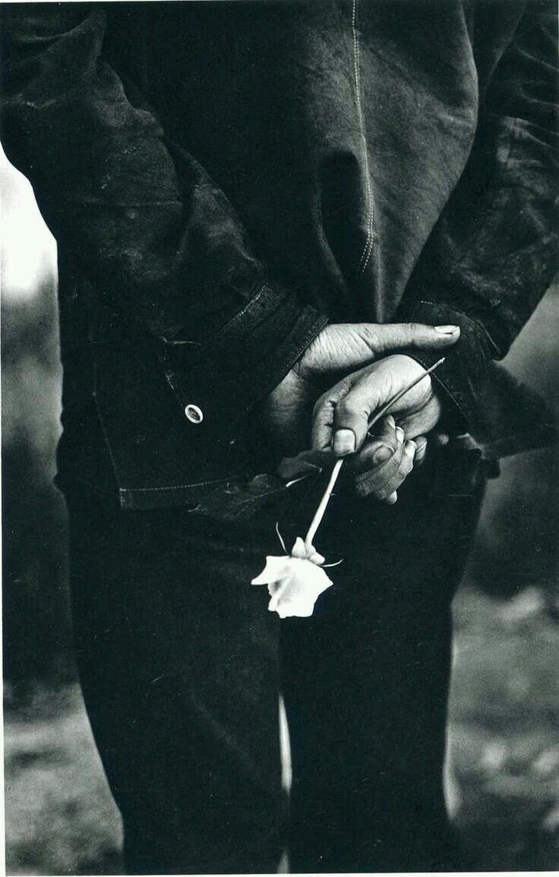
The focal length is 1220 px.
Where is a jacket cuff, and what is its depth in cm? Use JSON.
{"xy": [241, 361], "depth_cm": 93.7}
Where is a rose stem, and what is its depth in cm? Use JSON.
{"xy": [342, 459], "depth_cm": 93.7}
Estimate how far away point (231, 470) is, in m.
0.983
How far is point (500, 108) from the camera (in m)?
1.040
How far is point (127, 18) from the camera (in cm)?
96.7
